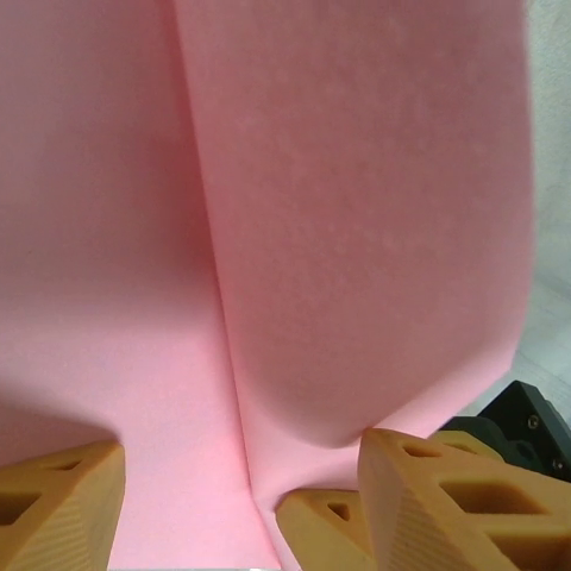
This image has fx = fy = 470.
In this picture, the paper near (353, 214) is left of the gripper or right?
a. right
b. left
a

